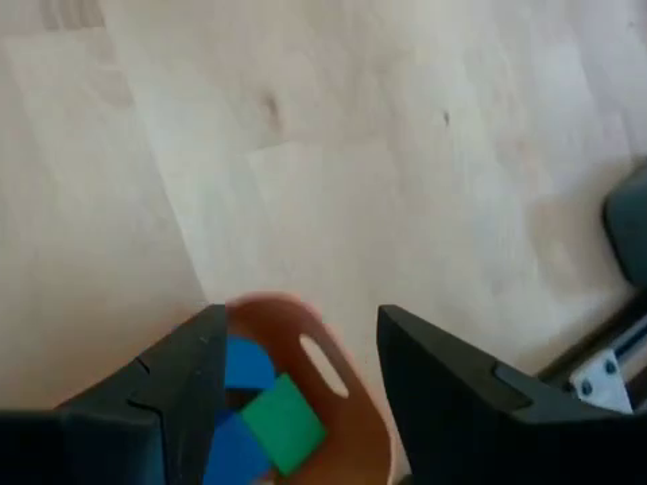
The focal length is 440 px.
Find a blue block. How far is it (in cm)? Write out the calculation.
Pixel: (250, 371)
Edges: (249, 388), (251, 341)
Size in pixels = √((251 - 249)² + (388 - 341)²) = 47 px
Actual size ≈ 1.9 cm
Depth = focal length · actual size / size in pixels = 440 · 1.9 / 47 = 17.8 cm
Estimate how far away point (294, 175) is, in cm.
24.6
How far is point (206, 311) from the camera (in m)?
0.101
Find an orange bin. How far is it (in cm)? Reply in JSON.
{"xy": [355, 458], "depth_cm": 19.1}
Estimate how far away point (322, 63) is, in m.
0.261
